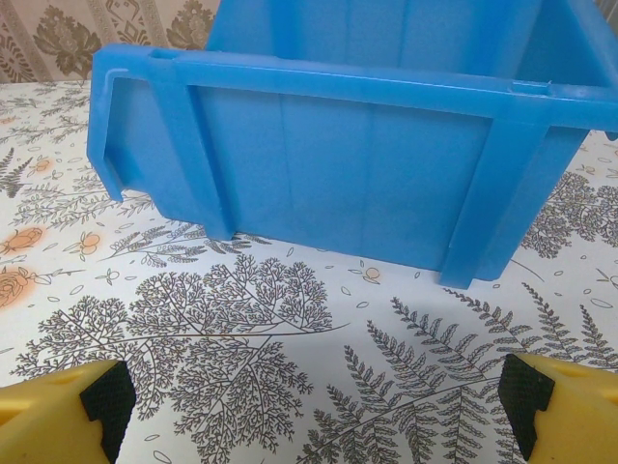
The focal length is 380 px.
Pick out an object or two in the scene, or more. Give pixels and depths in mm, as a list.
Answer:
- blue bin (338, 164): 170 mm

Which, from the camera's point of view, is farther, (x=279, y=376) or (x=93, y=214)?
(x=93, y=214)

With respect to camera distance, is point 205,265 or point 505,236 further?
point 205,265

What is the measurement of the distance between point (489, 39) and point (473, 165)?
13.4cm

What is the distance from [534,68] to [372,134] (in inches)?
4.47

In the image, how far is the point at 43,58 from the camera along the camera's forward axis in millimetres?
408

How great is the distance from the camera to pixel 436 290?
20.2 centimetres

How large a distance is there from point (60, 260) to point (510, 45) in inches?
11.83

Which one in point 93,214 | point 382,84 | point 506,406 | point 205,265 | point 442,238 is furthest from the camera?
point 93,214

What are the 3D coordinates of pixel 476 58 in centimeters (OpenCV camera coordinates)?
(10.7, -11.2, 24.2)

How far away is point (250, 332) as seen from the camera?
0.189 meters

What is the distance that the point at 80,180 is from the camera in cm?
27.8

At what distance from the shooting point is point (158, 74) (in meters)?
0.151

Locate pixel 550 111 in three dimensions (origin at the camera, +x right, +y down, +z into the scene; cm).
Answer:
(7.8, -3.9, 12.1)

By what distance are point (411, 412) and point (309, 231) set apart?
10.4 cm

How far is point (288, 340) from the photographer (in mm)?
186

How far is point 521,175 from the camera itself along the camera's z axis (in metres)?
0.142

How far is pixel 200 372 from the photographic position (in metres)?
0.176
